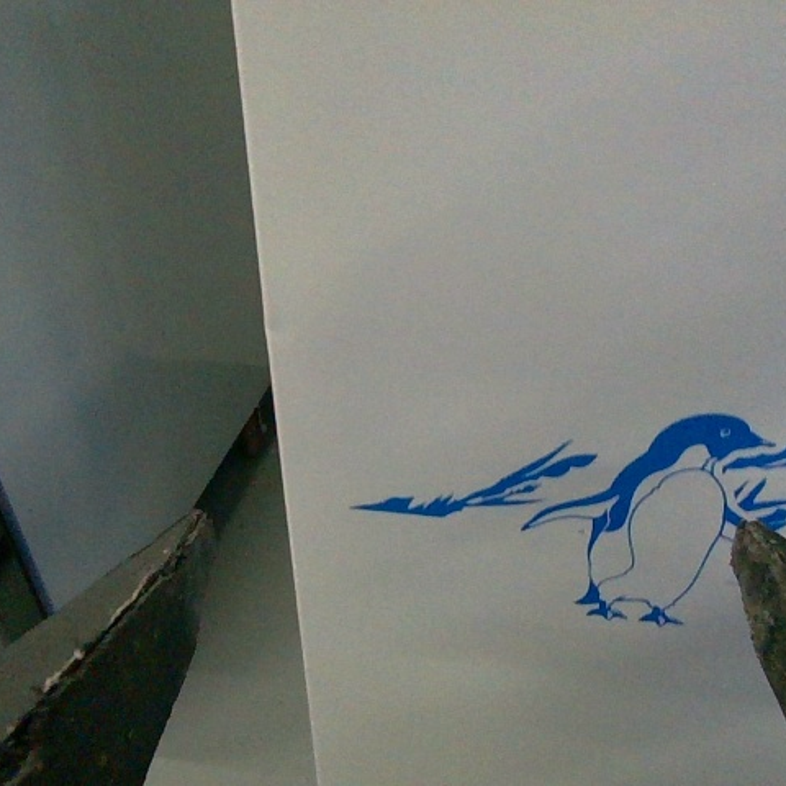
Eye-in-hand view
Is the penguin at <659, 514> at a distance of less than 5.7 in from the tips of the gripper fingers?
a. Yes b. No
b
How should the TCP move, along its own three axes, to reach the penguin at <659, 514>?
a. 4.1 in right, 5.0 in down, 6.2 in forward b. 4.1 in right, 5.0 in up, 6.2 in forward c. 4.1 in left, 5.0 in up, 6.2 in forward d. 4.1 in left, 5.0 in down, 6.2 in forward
a
